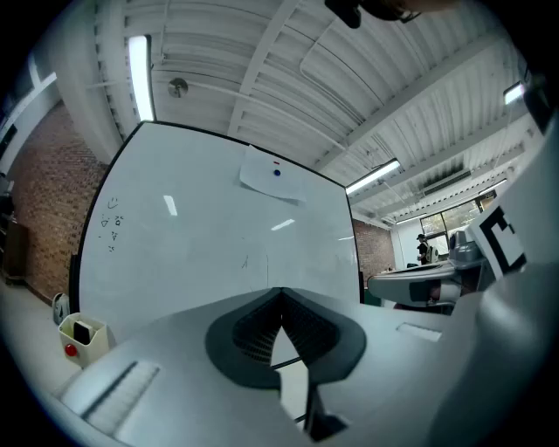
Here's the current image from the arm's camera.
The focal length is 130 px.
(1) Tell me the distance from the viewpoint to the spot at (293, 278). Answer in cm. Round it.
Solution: I'd estimate 45 cm.
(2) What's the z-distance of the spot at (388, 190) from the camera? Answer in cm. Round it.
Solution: About 274 cm.
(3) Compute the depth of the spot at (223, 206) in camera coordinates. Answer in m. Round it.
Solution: Around 0.41 m.
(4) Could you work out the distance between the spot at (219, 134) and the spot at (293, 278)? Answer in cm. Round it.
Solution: About 66 cm.
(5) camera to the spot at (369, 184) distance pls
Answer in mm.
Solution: About 2619 mm from the camera.
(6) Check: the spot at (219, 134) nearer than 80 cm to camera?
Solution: yes
